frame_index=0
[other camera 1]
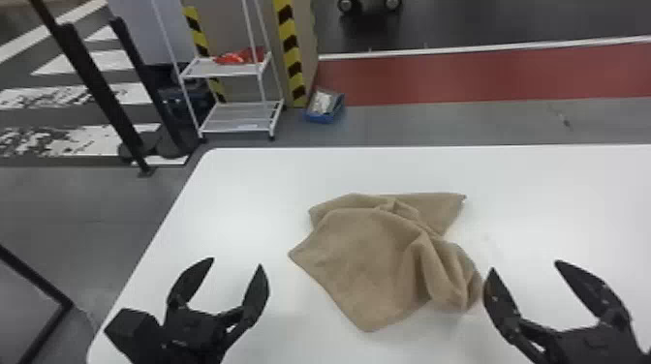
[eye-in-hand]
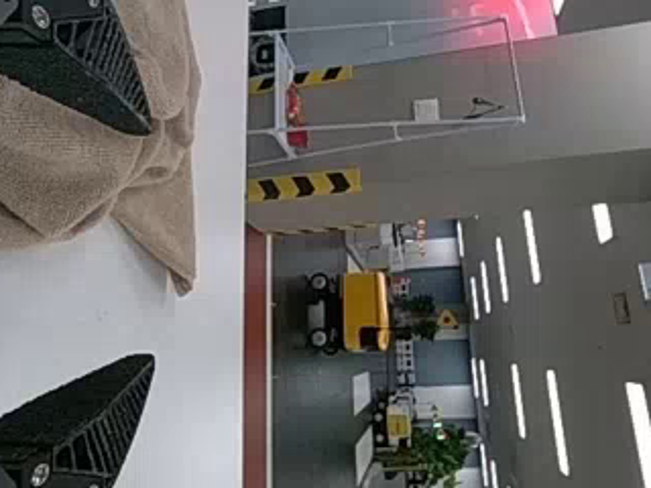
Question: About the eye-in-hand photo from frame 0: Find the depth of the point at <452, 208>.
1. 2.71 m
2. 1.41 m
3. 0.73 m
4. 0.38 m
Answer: 1

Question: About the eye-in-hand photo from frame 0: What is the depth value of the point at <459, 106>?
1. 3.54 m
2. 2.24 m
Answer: 2

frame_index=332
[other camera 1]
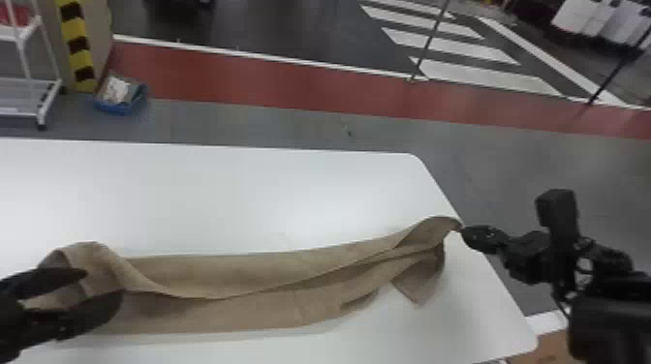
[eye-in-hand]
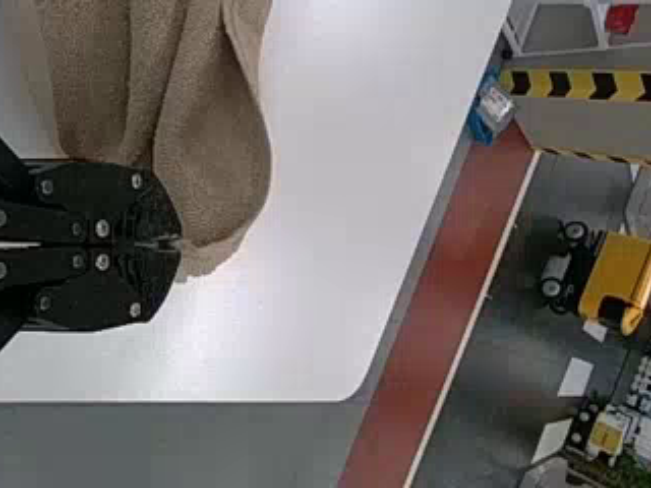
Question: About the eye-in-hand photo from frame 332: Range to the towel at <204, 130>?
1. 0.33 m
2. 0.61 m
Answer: 1

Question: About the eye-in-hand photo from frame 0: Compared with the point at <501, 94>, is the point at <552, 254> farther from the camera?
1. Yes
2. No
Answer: 1

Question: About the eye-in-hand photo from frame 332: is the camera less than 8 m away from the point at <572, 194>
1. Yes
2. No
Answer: 1

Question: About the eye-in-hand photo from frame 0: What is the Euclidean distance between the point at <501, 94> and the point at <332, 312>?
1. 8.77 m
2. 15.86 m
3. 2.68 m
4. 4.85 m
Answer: 3

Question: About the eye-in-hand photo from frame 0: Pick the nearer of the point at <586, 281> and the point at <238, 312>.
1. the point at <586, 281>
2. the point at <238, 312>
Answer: 2

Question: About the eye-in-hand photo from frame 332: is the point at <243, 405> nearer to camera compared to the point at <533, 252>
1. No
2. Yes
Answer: 2

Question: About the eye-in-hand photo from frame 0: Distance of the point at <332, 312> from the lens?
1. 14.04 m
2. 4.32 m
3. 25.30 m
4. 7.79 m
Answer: 2

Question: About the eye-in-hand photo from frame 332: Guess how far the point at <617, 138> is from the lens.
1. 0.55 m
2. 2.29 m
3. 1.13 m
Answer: 2

